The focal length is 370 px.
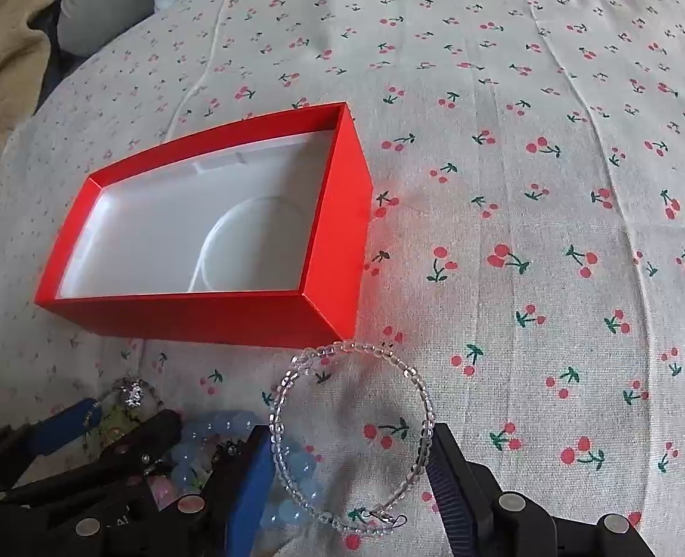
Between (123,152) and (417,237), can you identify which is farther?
(123,152)

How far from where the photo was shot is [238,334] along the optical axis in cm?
15.0

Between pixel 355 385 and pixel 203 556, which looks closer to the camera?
pixel 203 556

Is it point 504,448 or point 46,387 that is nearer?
point 504,448

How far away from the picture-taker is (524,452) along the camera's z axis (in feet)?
0.365

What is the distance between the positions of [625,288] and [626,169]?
74 millimetres

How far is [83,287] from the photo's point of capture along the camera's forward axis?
0.176 m

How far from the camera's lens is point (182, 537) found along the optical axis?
5.7 cm

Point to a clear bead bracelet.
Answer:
[427, 415]

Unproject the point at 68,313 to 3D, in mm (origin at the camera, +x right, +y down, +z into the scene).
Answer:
(-153, 13, 163)

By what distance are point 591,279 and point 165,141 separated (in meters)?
0.299

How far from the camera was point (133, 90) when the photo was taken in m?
0.328

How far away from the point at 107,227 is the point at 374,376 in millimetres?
179

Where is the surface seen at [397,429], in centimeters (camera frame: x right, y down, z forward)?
(2.1, 5.7, 13.0)

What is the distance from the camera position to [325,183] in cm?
12.2

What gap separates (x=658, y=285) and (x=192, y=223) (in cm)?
21.8

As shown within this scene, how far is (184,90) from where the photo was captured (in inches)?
11.45

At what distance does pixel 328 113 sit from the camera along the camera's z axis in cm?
14.8
